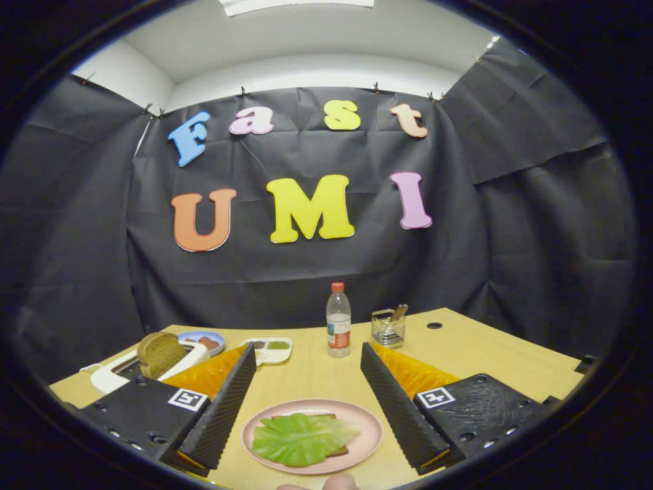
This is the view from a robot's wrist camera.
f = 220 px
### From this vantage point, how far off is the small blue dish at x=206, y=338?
22.6 inches

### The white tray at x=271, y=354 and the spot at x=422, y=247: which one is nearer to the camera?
The white tray at x=271, y=354

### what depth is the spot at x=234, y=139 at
35.4 inches

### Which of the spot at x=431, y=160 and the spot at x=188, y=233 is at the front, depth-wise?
The spot at x=188, y=233

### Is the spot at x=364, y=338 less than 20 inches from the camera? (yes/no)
No

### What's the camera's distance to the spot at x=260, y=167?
36.0 inches

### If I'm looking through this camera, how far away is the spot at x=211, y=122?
34.6 inches

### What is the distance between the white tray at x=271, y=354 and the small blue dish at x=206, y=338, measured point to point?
9.7 inches

